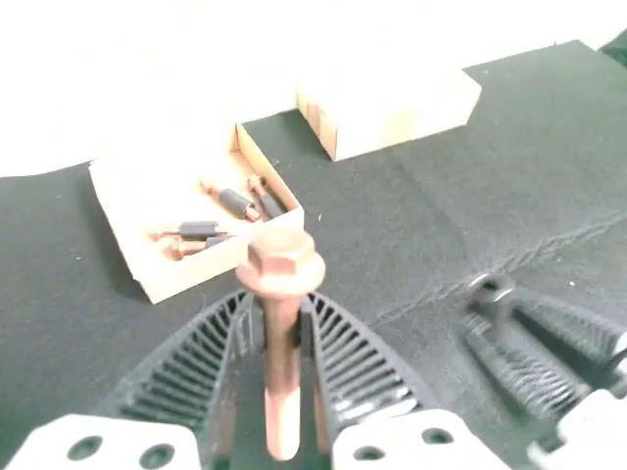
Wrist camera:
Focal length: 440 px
nearer of the surface at (104, 454) and the copper bolt located at (282, 265) ... surface at (104, 454)
measured distance the surface at (181, 182) to the copper bolt located at (282, 265) (mm) ... 395
the surface at (148, 187) depth from viewpoint (mm) ... 466
the surface at (285, 325) observed depth (mm) ... 118
the surface at (181, 182) vs the surface at (572, 328) farther ... surface at (181, 182)
